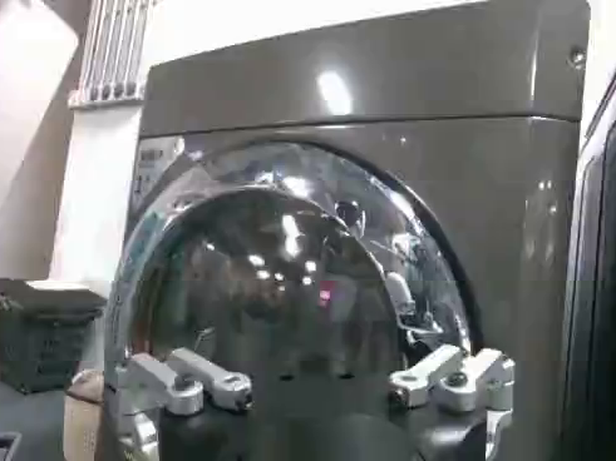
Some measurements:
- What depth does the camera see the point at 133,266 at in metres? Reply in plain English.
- The point at 133,266 sits 0.616 m from the camera.
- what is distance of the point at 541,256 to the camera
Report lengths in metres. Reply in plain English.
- The point at 541,256 lies at roughly 0.440 m from the camera.
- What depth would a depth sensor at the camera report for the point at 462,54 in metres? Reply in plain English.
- The z-distance from the camera to the point at 462,54 is 0.477 m.
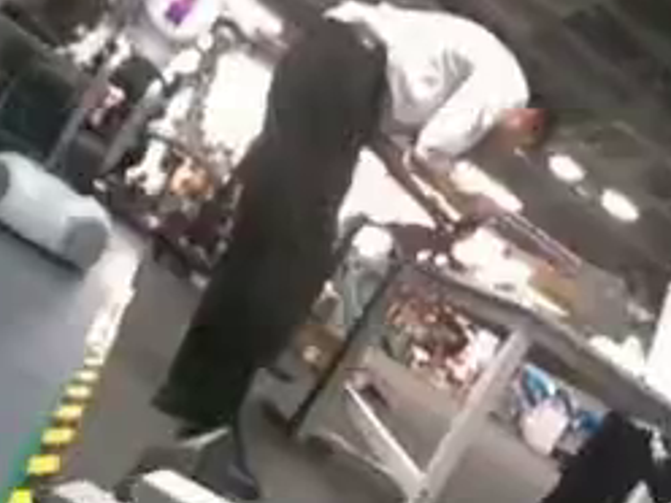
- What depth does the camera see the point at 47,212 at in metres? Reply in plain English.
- The point at 47,212 sits 3.710 m from the camera.
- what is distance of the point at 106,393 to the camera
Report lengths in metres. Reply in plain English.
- The point at 106,393 lies at roughly 2.403 m from the camera.
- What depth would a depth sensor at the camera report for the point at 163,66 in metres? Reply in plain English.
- The z-distance from the camera to the point at 163,66 is 3.757 m.
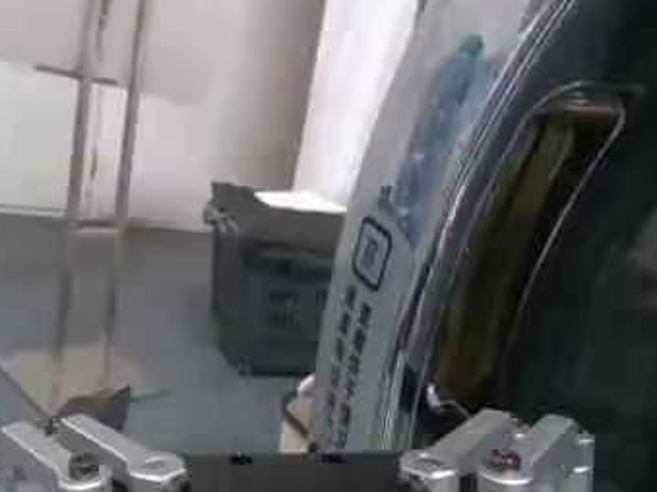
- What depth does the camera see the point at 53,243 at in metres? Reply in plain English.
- The point at 53,243 sits 2.515 m from the camera.
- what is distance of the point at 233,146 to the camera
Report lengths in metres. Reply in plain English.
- The point at 233,146 lies at roughly 3.024 m from the camera.
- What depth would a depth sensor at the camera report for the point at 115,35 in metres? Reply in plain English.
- The z-distance from the camera to the point at 115,35 is 1.247 m.
